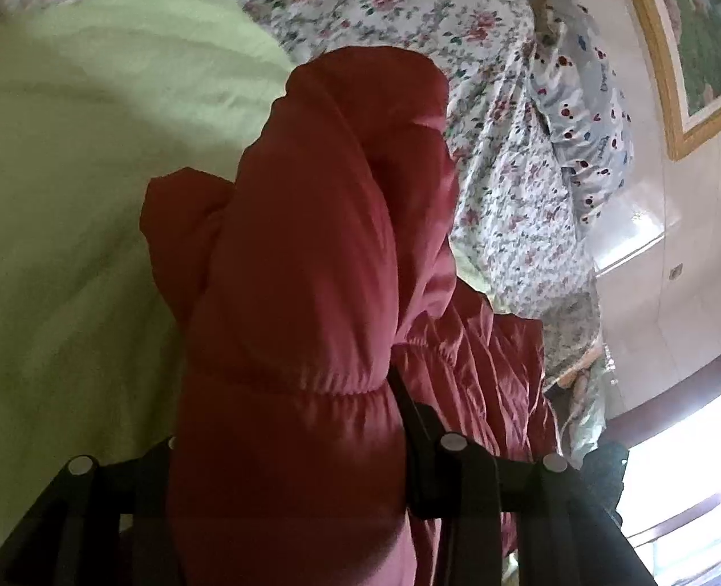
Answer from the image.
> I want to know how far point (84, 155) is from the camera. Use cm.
~15.8 cm
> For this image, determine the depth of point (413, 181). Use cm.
~12.1 cm
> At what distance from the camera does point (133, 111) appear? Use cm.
~19.8 cm
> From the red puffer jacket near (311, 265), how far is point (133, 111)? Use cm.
~23.2 cm
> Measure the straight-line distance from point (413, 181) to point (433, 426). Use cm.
~8.2 cm
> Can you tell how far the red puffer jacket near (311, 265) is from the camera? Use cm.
~8.6 cm
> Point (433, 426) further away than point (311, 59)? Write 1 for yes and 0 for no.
0
